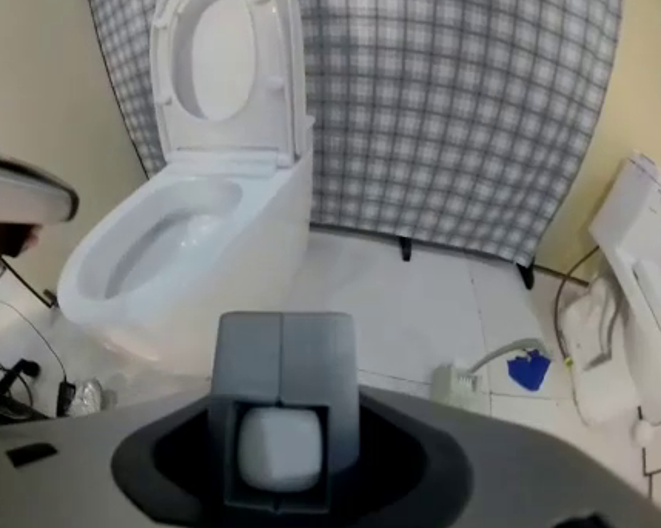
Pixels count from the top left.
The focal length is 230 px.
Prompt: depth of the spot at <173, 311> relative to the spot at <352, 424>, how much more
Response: roughly 19.1 cm

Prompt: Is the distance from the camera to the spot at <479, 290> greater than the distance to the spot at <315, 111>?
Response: yes

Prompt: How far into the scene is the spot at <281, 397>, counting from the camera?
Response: roughly 6.5 cm

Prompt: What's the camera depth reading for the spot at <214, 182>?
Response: roughly 48.4 cm

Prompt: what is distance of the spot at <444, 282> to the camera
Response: roughly 86.3 cm

